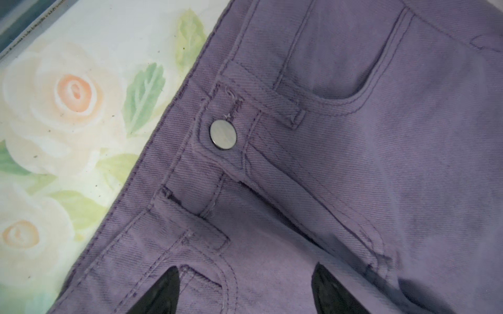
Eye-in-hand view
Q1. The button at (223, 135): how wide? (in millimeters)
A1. 19

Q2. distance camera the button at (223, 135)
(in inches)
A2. 4.8

